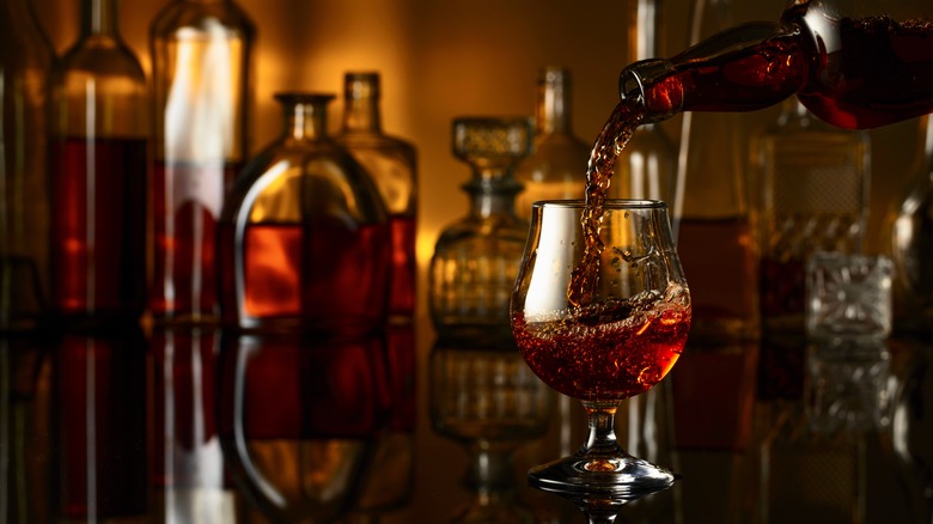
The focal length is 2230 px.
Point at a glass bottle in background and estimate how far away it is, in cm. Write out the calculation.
Location: (388, 180)
Endpoints: (359, 74), (414, 314)
Apparent size = √((414 - 359)² + (314 - 74)²) = 246 px
Actual size ≈ 18.8 cm
Distance from the camera = focal length · actual size / apparent size = 2230 · 18.8 / 246 = 170.4 cm
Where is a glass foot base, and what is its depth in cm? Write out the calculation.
Location: (601, 477)
Endpoints: (528, 477), (676, 479)
Apparent size = √((676 - 528)² + (479 - 477)²) = 148 px
Actual size ≈ 7.4 cm
Distance from the camera = focal length · actual size / apparent size = 2230 · 7.4 / 148 = 111.5 cm
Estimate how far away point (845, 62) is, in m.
1.164
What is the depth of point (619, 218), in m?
1.137
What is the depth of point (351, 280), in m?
1.591
